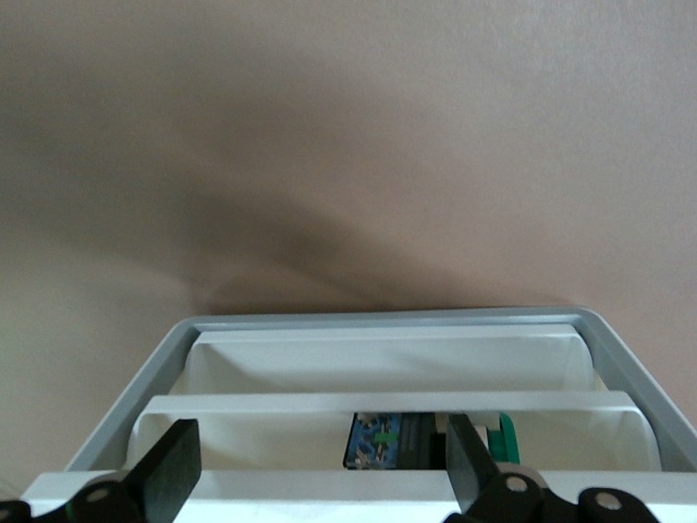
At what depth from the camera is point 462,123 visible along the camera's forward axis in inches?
8.96

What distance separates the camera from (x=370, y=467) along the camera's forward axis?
18.7cm

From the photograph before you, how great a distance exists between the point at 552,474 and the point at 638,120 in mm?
182

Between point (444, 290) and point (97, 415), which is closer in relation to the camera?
point (444, 290)

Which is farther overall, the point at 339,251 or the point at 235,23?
the point at 339,251

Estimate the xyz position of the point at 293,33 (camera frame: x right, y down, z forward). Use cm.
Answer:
(-3.0, -11.9, 21.4)

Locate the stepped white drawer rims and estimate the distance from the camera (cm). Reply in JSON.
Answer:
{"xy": [272, 404], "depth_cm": 21.5}

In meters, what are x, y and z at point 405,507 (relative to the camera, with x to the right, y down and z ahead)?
(0.019, 0.087, 0.151)

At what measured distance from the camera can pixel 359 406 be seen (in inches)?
8.23

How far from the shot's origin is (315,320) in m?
0.281

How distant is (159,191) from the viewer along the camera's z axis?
26.2 centimetres

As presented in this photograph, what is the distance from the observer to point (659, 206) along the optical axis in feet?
0.784

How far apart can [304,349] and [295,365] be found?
0.014 meters

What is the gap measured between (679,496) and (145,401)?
24.5 cm

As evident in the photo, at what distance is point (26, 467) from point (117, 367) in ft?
0.631

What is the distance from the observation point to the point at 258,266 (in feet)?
0.924

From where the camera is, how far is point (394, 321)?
10.78 inches

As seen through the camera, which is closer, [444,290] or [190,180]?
[190,180]
